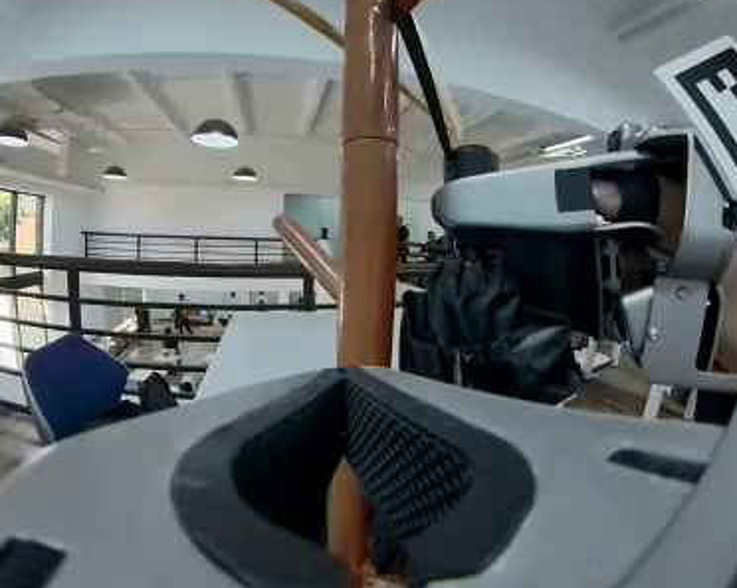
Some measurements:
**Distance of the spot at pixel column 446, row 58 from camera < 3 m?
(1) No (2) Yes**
2

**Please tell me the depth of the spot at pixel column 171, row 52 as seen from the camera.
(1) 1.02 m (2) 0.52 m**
1

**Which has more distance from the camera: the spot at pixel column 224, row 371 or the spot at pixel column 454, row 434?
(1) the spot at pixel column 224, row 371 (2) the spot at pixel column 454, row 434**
1

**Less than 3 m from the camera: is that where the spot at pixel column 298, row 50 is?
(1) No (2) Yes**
2

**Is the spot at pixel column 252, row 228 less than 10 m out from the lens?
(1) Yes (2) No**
1

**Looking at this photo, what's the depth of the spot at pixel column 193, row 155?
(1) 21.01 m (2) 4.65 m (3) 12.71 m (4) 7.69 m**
2

